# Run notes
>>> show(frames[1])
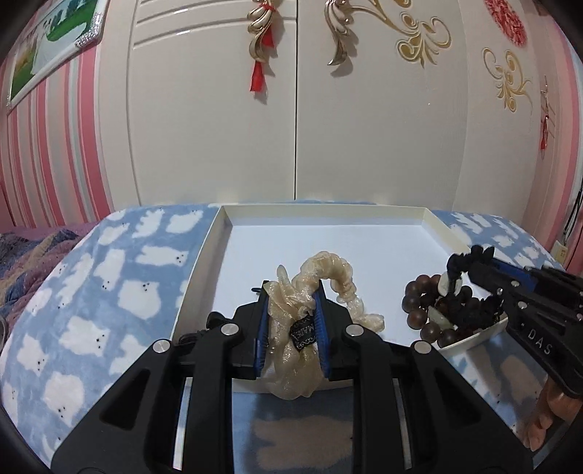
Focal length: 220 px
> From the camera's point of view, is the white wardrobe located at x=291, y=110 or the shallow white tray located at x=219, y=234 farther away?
white wardrobe
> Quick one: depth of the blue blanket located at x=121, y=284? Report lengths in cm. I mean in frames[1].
19.9
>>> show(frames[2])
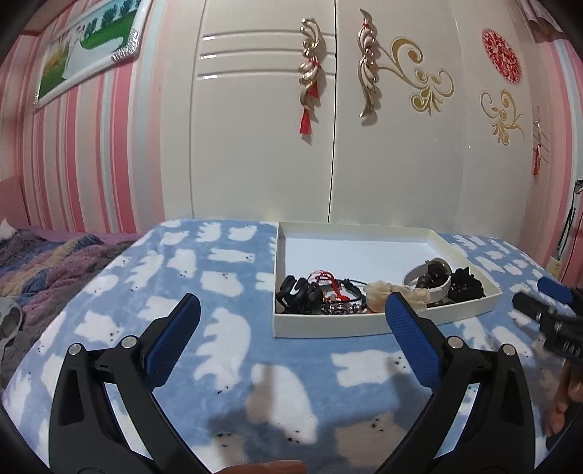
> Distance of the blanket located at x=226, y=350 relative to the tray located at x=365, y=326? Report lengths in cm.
13.7
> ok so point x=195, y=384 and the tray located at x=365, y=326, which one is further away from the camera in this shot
tray located at x=365, y=326
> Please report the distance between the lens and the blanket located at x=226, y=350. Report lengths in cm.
18.4
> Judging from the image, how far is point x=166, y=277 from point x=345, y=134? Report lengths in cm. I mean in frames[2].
43.0
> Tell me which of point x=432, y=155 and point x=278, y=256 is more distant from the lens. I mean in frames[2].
point x=432, y=155
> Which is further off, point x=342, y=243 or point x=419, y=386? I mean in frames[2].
point x=342, y=243
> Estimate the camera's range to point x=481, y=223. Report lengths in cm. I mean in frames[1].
37.1
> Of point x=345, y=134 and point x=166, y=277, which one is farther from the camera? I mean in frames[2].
point x=345, y=134
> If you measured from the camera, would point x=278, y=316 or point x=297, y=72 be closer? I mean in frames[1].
point x=278, y=316
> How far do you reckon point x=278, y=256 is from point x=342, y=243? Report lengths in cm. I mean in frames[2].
13.5
